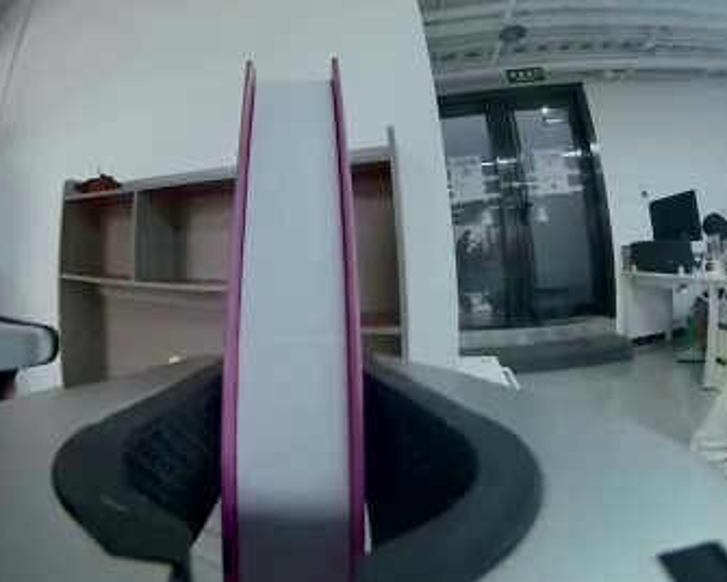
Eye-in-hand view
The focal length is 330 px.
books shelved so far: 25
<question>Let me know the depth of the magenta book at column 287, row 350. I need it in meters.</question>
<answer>0.09 metres.</answer>
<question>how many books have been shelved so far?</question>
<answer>25 books</answer>
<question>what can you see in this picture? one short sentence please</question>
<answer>there's an upright thing with pink edges, a dark curved chair-like frame, a shelf unit, glass doors, and a desk with a monitor.</answer>
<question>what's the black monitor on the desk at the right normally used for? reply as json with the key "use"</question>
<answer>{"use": "showing a computer's display"}</answer>
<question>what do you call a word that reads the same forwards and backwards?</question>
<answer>it's called a palindrome.</answer>
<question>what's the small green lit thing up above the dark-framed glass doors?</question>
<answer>an exit sign</answer>
